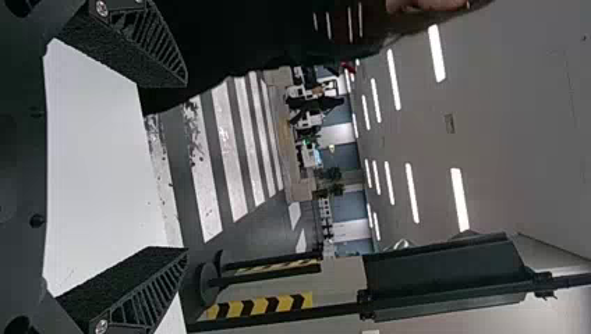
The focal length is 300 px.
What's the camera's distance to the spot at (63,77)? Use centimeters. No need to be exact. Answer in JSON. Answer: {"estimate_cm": 41}
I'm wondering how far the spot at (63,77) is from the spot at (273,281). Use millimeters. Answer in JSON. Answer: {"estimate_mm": 2337}
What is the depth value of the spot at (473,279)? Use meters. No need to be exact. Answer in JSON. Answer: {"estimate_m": 1.41}
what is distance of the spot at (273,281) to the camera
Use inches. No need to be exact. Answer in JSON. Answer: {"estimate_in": 98}
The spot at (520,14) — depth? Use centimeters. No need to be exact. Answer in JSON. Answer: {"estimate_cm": 233}
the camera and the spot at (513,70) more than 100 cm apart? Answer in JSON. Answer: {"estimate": true}
